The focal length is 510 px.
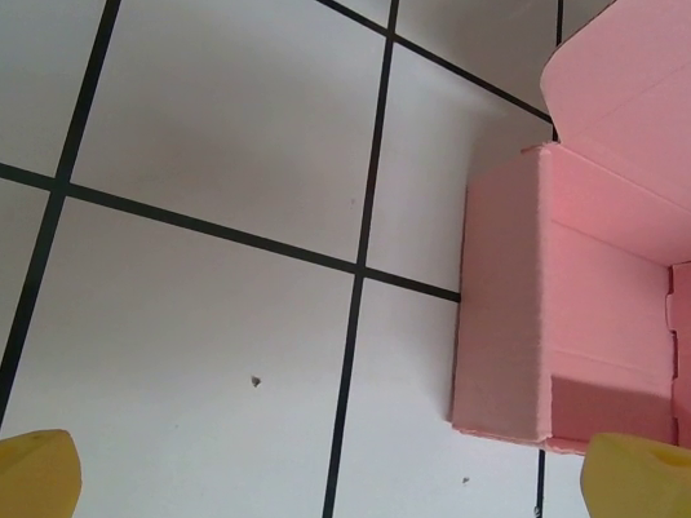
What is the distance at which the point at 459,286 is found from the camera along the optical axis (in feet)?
0.682

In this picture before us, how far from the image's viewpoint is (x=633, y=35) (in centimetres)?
14.2

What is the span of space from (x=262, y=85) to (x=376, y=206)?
59 mm

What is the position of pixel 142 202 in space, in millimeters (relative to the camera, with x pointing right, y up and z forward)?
(-61, 17, 150)

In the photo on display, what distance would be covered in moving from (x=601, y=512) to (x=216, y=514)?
4.11 inches

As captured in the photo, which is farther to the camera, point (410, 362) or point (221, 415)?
point (410, 362)

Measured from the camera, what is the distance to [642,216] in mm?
228

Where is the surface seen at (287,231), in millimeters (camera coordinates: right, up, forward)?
(-20, 9, 173)

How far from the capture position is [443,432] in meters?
0.192

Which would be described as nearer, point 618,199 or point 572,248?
point 618,199

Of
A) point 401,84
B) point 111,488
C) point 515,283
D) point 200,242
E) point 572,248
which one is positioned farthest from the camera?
point 572,248

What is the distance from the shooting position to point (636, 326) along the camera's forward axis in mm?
262

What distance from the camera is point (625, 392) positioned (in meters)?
0.249

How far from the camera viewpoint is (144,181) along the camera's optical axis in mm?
151

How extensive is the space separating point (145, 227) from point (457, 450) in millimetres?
139

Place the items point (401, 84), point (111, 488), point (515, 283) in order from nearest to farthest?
point (111, 488) < point (515, 283) < point (401, 84)

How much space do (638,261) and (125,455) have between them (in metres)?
0.257

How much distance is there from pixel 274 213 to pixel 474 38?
13.5cm

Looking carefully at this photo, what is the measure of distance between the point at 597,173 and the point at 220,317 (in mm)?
150

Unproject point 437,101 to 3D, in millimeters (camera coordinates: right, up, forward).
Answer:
(38, 66, 218)

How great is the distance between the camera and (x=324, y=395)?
170mm

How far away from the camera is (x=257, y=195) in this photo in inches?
6.67

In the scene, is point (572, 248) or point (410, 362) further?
point (572, 248)
